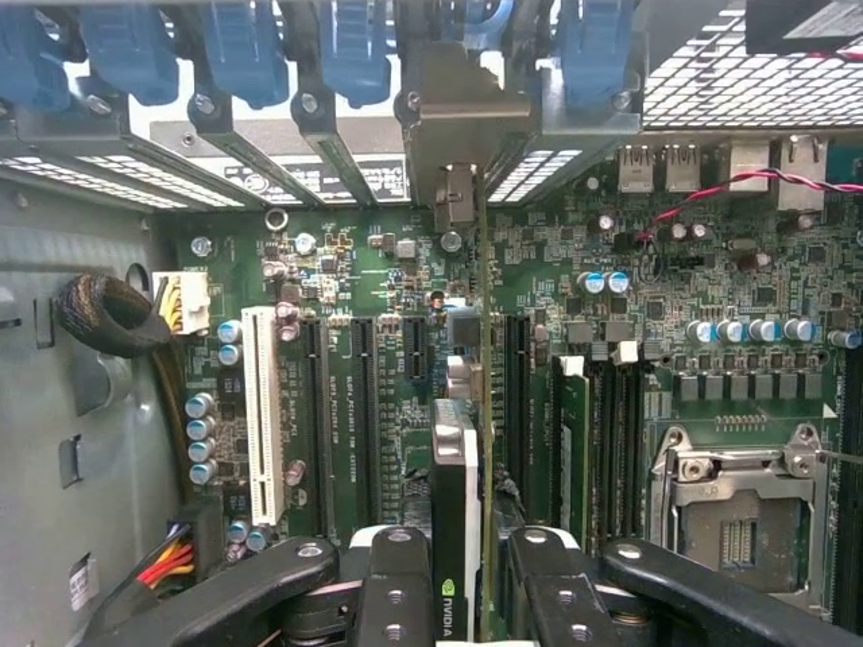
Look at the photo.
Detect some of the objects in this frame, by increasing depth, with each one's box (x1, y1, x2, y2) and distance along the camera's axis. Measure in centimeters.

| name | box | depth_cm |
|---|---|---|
| blue plastic clip | [198, 0, 289, 109] | 8.7 |
| blue plastic clip | [557, 0, 634, 108] | 8.8 |
| blue plastic clip | [78, 3, 179, 106] | 8.9 |
| blue plastic clip | [318, 0, 391, 108] | 9.2 |
| black braided cable | [55, 274, 171, 359] | 15.3 |
| white pci slot | [241, 306, 285, 526] | 20.3 |
| blue silver capacitor | [217, 319, 243, 344] | 20.9 |
| blue silver capacitor | [218, 344, 241, 367] | 20.9 |
| black pcie slot | [301, 319, 336, 536] | 21.0 |
| blue silver capacitor | [185, 392, 214, 418] | 21.1 |
| blue silver capacitor | [186, 415, 216, 441] | 21.1 |
| blue silver capacitor | [187, 438, 216, 462] | 21.2 |
| blue silver capacitor | [189, 460, 218, 485] | 21.2 |
| black pcie slot | [403, 317, 429, 383] | 21.2 |
| black pcie slot | [504, 315, 530, 500] | 21.2 |
| black pcie slot | [351, 318, 383, 526] | 21.3 |
| blue silver capacitor | [227, 519, 251, 543] | 21.5 |
| green computer motherboard | [177, 164, 863, 617] | 21.9 |

